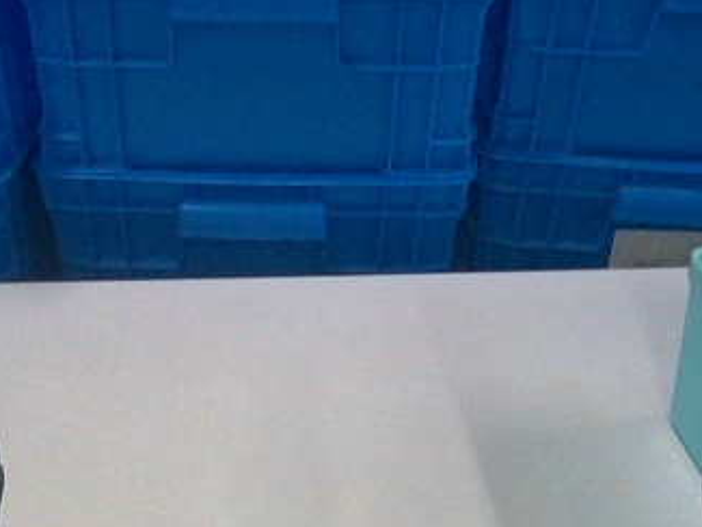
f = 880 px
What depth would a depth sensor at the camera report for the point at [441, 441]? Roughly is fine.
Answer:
467 mm
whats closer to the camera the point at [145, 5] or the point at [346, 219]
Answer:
The point at [145, 5]
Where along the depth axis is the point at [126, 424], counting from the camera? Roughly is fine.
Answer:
468 mm
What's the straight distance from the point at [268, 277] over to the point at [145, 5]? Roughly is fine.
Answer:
194 mm
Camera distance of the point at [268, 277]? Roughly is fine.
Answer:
590 mm
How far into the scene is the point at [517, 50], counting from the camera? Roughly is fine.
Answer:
619 mm
